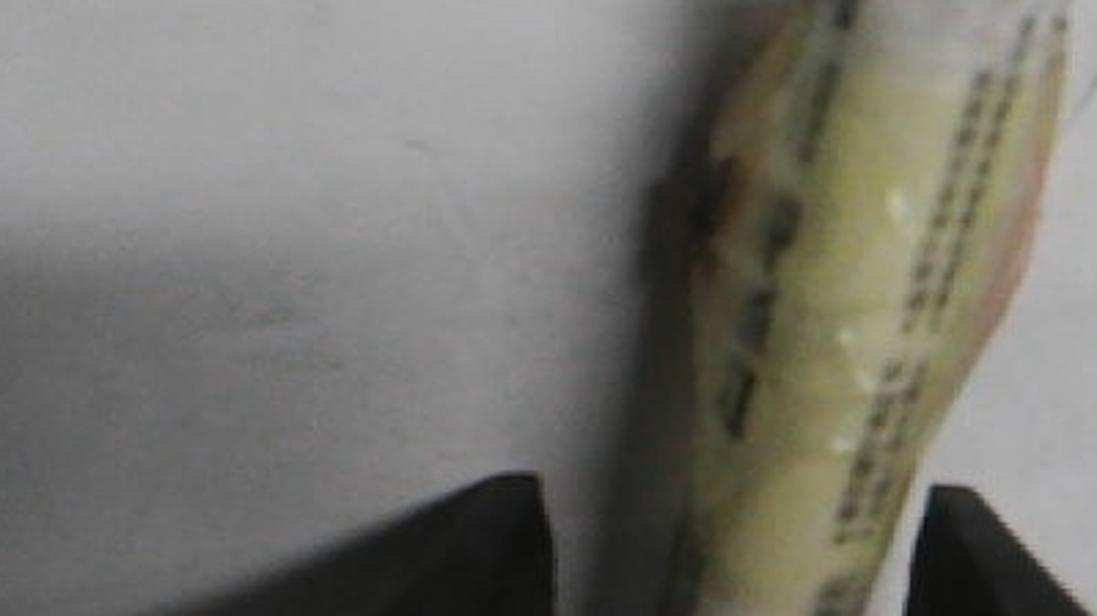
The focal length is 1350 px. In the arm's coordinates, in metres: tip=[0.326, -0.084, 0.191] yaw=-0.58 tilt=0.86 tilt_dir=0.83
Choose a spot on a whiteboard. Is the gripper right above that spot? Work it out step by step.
Whiteboard: pixel (182, 4)
Where the gripper would land: (728, 581)
Offset right in the picture ≈ -0.047 m
Offset up in the picture ≈ 0.030 m
Picture right, in the arm's axes = (cos(yaw), sin(yaw)) = (cos(-0.58), sin(-0.58)) = (0.836, -0.548)
Picture up, in the arm's axes = (-sin(yaw), cos(yaw)) = (0.548, 0.836)
Move = offset right × picture right + offset up × picture up = -0.047 × (0.836, -0.548) + 0.030 × (0.548, 0.836) = (-0.023, 0.051) m
Target = tip + move = (0.326, -0.084) + (-0.023, 0.051) = (0.303, -0.033) m
Length of the move = √((-0.023)² + 0.051²) = 0.056 m
Lined up (within 0.02 m)? 0.056 ≥ 0.02, so no
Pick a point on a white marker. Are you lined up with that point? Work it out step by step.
White marker: pixel (883, 334)
Where the gripper would land: (728, 581)
Offset right in the picture ≈ 0.002 m
Offset up in the picture ≈ 0.008 m
Picture right, in the arm's axes = (cos(yaw), sin(yaw)) = (cos(-0.58), sin(-0.58)) = (0.836, -0.548)
Picture up, in the arm's axes = (-sin(yaw), cos(yaw)) = (0.548, 0.836)
Move = offset right × picture right + offset up × picture up = 0.002 × (0.836, -0.548) + 0.008 × (0.548, 0.836) = (0.006, 0.006) m
Target = tip + move = (0.326, -0.084) + (0.006, 0.006) = (0.332, -0.078) m
Length of the move = √(0.006² + 0.006²) = 0.008 m
Lined up (within 0.02 m)? 0.008 < 0.02, so yes
